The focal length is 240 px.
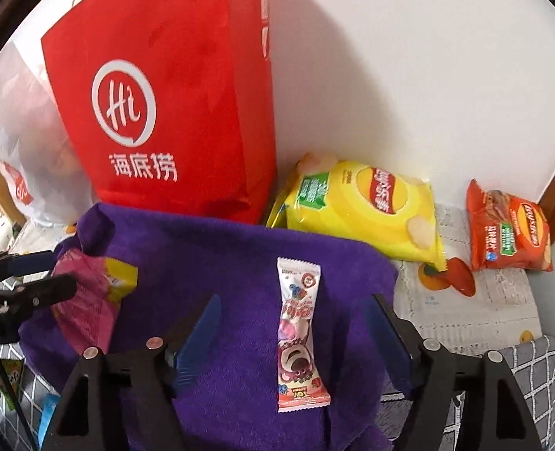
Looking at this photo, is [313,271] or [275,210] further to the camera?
[275,210]

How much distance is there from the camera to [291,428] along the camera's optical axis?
0.392ft

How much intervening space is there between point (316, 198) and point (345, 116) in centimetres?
10.4

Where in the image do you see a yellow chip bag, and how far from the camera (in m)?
[366,204], 0.221 m

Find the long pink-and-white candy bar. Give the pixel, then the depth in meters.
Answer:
(298,330), 0.159 meters

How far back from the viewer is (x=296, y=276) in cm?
19.4

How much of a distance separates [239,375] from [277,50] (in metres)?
0.294

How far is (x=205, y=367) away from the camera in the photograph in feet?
0.508

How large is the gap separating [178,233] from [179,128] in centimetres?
10.9

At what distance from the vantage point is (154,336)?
170 mm

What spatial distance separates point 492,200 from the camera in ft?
0.700

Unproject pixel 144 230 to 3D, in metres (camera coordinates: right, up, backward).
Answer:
(-0.147, -0.004, -0.238)

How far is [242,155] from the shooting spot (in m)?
0.170

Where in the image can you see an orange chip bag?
(510, 233)

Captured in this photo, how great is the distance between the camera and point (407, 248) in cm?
20.5

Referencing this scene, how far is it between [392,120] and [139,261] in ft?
1.030

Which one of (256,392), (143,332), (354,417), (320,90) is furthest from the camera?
(320,90)

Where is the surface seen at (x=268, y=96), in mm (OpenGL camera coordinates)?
(-10, 127, -213)

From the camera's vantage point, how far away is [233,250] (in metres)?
0.216

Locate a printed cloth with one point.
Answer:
[463,306]

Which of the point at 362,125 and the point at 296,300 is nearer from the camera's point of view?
the point at 296,300
